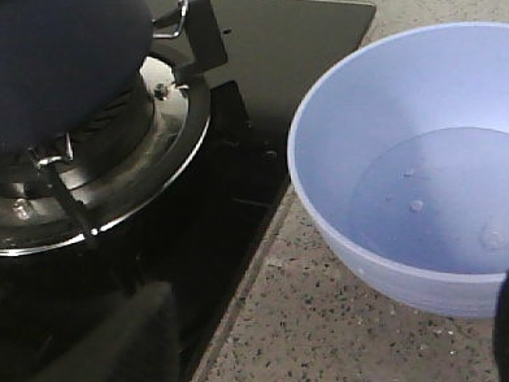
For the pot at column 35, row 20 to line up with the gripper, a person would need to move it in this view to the right.
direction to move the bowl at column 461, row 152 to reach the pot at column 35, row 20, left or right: left
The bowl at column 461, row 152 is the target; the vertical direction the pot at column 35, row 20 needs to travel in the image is down.
